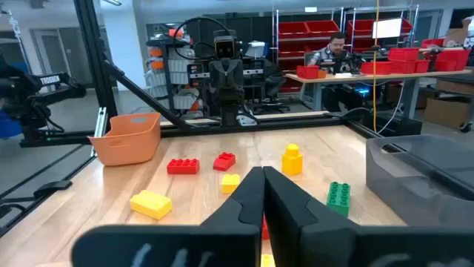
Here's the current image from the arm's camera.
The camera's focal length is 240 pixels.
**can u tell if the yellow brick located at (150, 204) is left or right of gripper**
left

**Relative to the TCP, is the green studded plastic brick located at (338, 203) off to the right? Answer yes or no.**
yes

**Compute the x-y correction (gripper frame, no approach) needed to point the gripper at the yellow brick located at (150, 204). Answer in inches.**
5.9 to the left, 7.1 down

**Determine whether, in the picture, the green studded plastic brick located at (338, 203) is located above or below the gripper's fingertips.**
below

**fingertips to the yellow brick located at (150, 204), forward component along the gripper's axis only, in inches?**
8.7

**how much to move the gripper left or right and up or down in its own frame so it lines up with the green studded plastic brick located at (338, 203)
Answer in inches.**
5.4 to the right, 6.5 down

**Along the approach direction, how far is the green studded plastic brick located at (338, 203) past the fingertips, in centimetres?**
20.4

